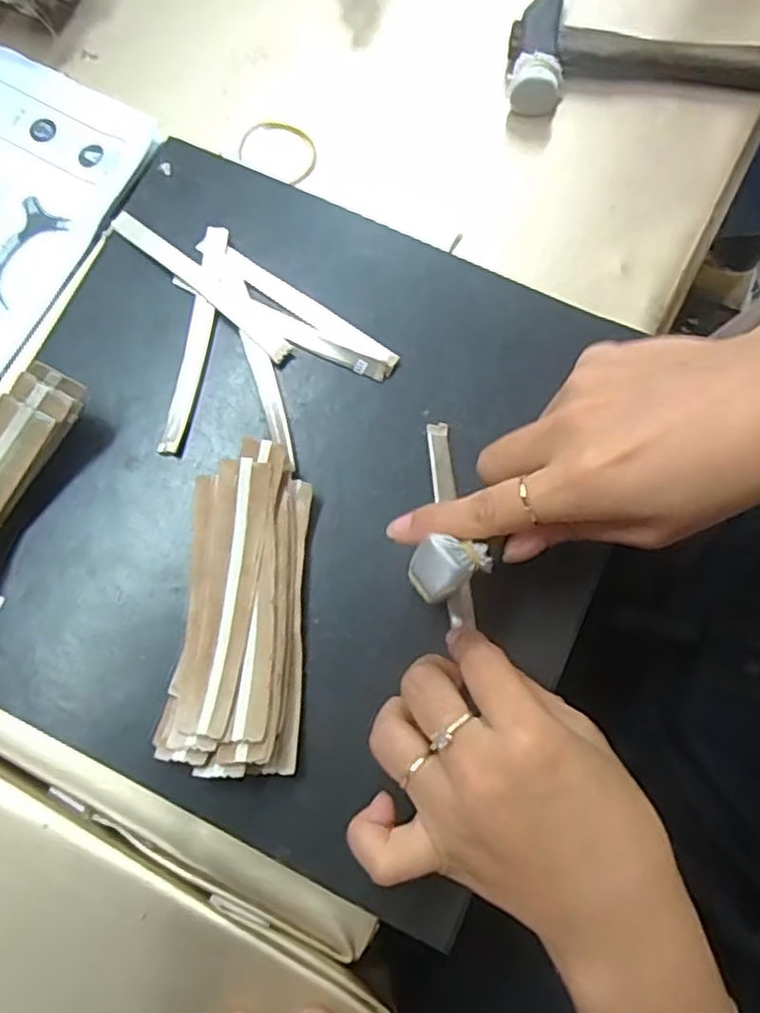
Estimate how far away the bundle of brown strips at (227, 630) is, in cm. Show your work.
Opposite edges: (251, 438), (223, 779)
Actual span ≈ 15.5 cm
Apparent span = √((251 - 223)² + (779 - 438)²) = 342 px
Focal length ≈ 670 px
Depth = focal length · actual span / apparent span = 670 · 15.5 / 342 = 30.4 cm
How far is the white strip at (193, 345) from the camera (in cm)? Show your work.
Opposite edges: (217, 226), (172, 455)
Actual span ≈ 11.9 cm
Apparent span = √((217 - 172)² + (455 - 226)²) = 233 px
Depth = focal length · actual span / apparent span = 670 · 11.9 / 233 = 34.2 cm
